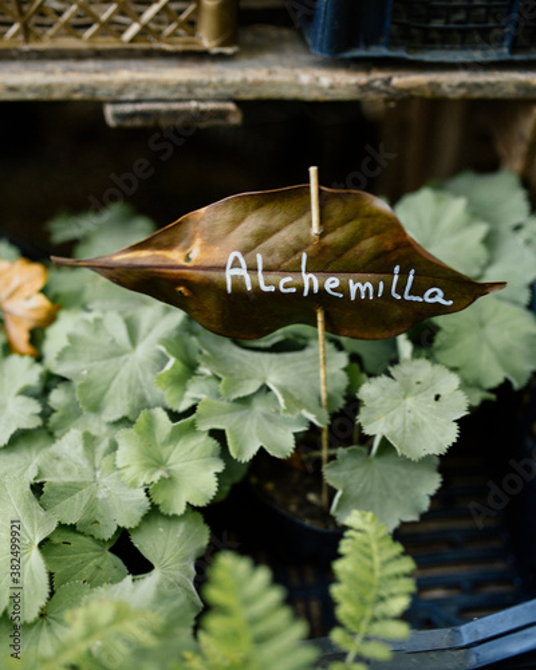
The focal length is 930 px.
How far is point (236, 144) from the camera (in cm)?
72.7
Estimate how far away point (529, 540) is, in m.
0.561
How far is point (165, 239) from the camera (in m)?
0.443
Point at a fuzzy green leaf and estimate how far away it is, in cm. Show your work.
Position in the image: (370, 588)
Endpoints: (370, 512), (370, 658)
Span in the image = 658 − 512 = 146 px
Physical span ≈ 5.7 cm
Distance from the camera = focal length × physical span ÷ span in the image = 930 × 5.7 ÷ 146 = 36.3 cm
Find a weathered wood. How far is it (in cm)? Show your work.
Position in the image: (172, 113)
Endpoints: (105, 114), (241, 113)
Span in the image = √((241 − 105)² + (114 − 113)²) = 136 px
Physical span ≈ 8.0 cm
Distance from the camera = focal length × physical span ÷ span in the image = 930 × 8.0 ÷ 136 = 54.7 cm
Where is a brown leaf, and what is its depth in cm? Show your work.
Position in the image: (291, 267)
Endpoints: (54, 259), (500, 283)
Span in the image = √((500 − 54)² + (283 − 259)²) = 447 px
Physical span ≈ 21.2 cm
Distance from the camera = focal length × physical span ÷ span in the image = 930 × 21.2 ÷ 447 = 44.1 cm
